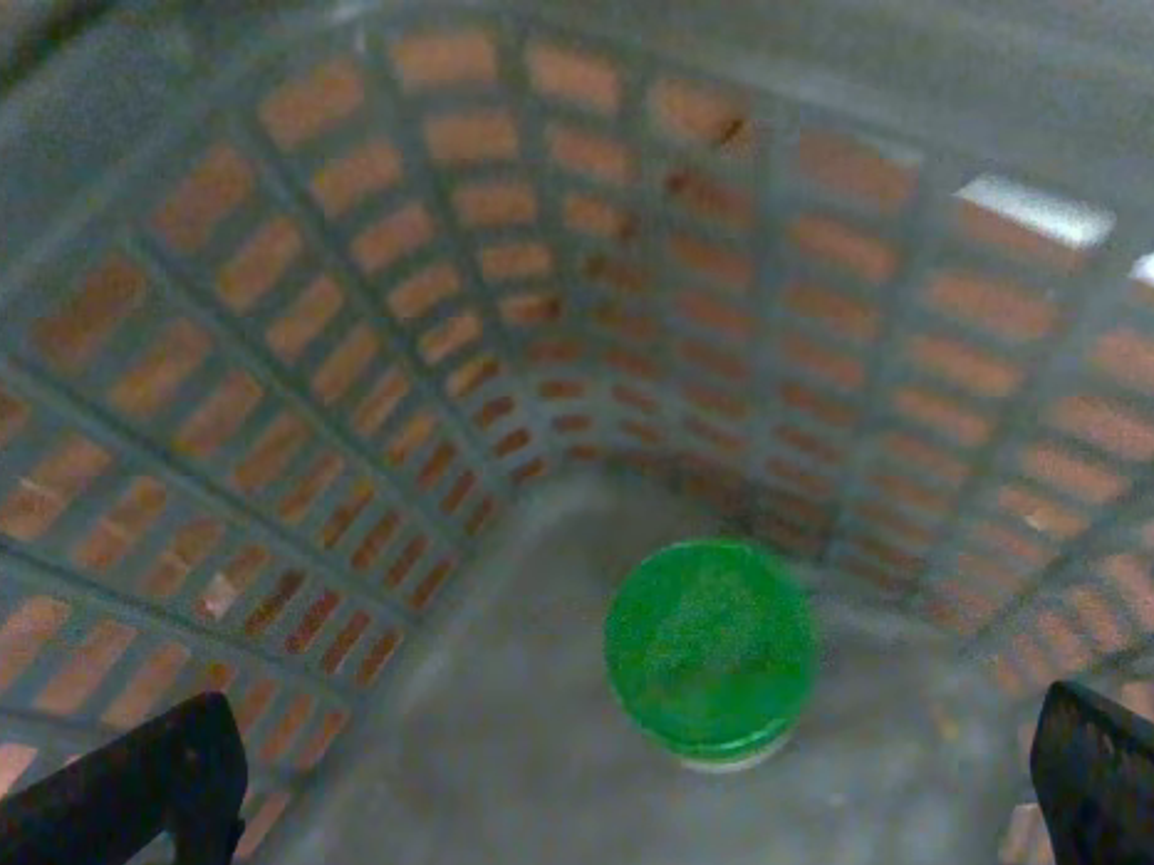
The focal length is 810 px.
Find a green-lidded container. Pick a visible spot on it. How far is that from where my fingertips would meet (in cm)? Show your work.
Where the fingertips would meet: at (635, 732), depth ≈ 9.5 cm
Green-lidded container: at (709, 640), depth ≈ 25.4 cm
Ahead = object depth - fingertip depth = 25.4 - 9.5 = 15.9 cm
Right of the fingertips ≈ 2.2 cm
Down from the fingertips ≈ 2.7 cm
Straight-line distance = sqrt(ahead^2 + right^2 + down^2) = sqrt(15.9^2 + 2.2^2 + 2.7^2) = 16.3 cm
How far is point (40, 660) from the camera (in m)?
0.198
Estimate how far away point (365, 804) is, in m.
0.324
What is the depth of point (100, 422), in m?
0.183
